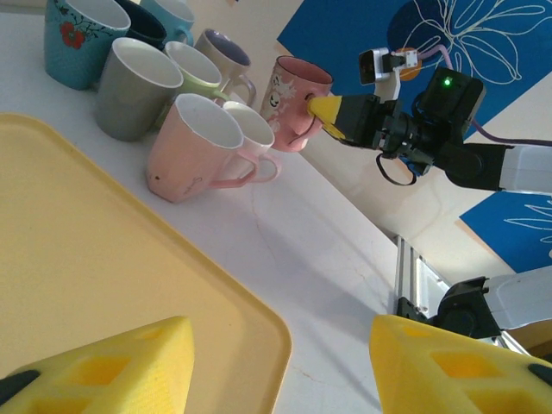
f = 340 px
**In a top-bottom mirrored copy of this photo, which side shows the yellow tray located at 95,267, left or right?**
Left

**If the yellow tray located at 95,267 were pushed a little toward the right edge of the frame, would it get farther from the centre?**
No

